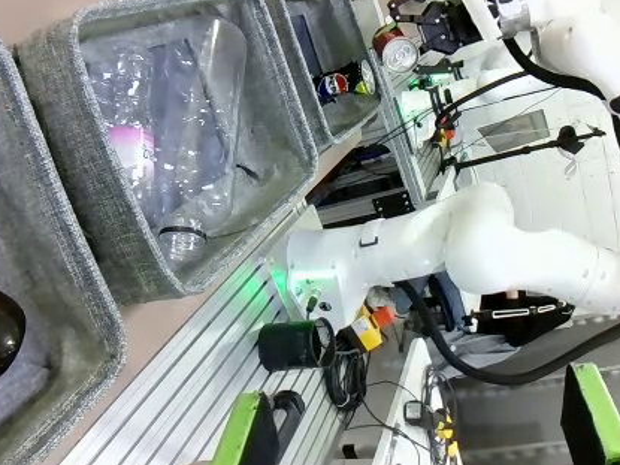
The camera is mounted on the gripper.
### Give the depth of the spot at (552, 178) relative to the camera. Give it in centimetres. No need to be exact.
334cm

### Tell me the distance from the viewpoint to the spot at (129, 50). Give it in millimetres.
477mm

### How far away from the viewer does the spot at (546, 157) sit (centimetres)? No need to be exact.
329cm

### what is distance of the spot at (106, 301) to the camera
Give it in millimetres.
304mm

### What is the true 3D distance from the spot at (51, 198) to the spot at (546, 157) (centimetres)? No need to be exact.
348cm

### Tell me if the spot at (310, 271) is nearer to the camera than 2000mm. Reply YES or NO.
YES

